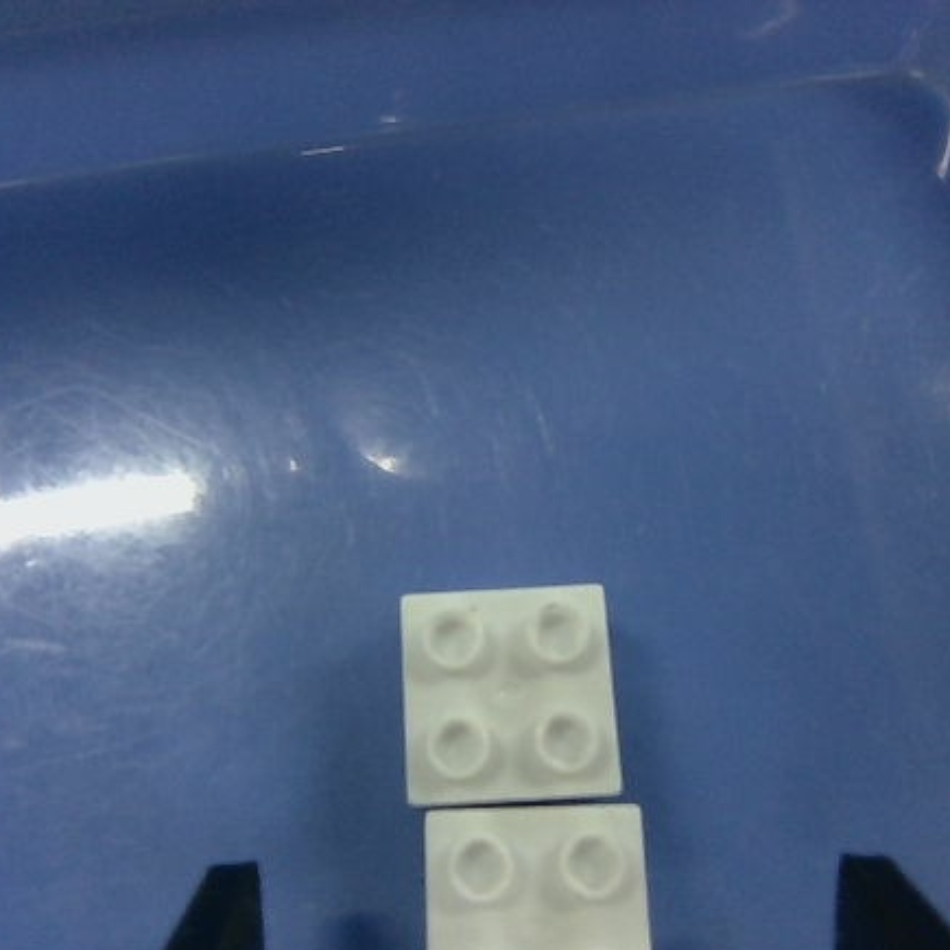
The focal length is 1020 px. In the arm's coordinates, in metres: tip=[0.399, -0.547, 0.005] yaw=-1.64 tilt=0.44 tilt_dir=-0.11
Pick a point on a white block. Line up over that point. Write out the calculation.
White block: at (536, 889)
Spot straight below the gripper: (544, 889)
Offset right in the image: about -0.002 m
Offset up in the image: about 0.000 m
Image right, in the arm's axes = (cos(yaw), sin(yaw)) = (cos(-1.64), sin(-1.64)) = (-0.069, -0.998)
Image up, in the arm's axes = (-sin(yaw), cos(yaw)) = (0.998, -0.069)
Move = offset right * image right + offset up * image up = -0.002 * (-0.069, -0.998) + 0.000 * (0.998, -0.069) = (0.000, 0.002) m
New position = tip + move = (0.399, -0.547) + (0.000, 0.002) = (0.399, -0.545) m
Distance to move = sqrt(0.000^2 + 0.002^2) = 0.002 m
Already lined up (within 0.02 m)? 0.002 < 0.02, so yes
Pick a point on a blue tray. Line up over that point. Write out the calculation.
Blue tray: at (743, 315)
Spot straight below the gripper: (544, 889)
Offset right in the image: about 0.043 m
Offset up in the image: about 0.102 m
Image right, in the arm's axes = (cos(yaw), sin(yaw)) = (cos(-1.64), sin(-1.64)) = (-0.069, -0.998)
Image up, in the arm's axes = (-sin(yaw), cos(yaw)) = (0.998, -0.069)
Move = offset right * image right + offset up * image up = 0.043 * (-0.069, -0.998) + 0.102 * (0.998, -0.069) = (0.099, -0.050) m
New position = tip + move = (0.399, -0.547) + (0.099, -0.050) = (0.498, -0.597) m
Distance to move = sqrt(0.099^2 + (-0.050)^2) = 0.111 m
Already lined up (within 0.02 m)? 0.111 >= 0.02, so no
